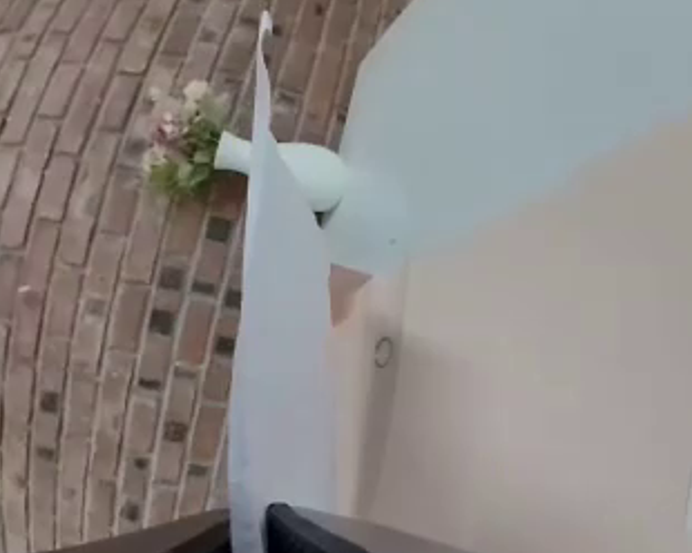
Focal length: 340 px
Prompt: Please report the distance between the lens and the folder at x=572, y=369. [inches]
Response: 6.5 inches.

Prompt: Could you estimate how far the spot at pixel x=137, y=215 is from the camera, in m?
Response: 0.529 meters.

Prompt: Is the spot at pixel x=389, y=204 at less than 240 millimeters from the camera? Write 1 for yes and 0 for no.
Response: 0

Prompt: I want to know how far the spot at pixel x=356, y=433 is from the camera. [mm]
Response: 320 millimeters.

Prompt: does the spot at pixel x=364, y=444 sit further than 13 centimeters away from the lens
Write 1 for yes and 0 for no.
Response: 1

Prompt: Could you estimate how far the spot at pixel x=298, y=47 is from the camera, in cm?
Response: 68.4 centimeters.

